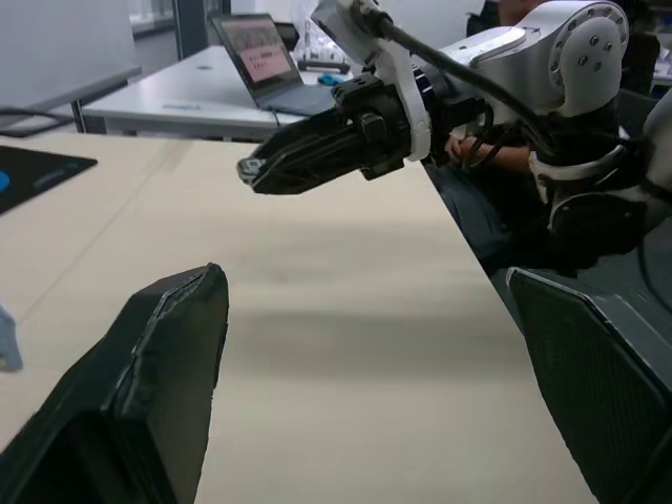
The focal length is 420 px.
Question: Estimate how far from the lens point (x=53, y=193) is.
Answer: 53.7 centimetres

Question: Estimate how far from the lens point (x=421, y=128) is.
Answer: 25.4 centimetres

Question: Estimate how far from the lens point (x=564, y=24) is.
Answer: 23.9 centimetres

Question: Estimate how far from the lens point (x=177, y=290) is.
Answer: 7.8 centimetres

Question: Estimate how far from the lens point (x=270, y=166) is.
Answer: 25.4 centimetres

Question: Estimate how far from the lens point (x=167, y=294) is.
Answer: 7.6 centimetres

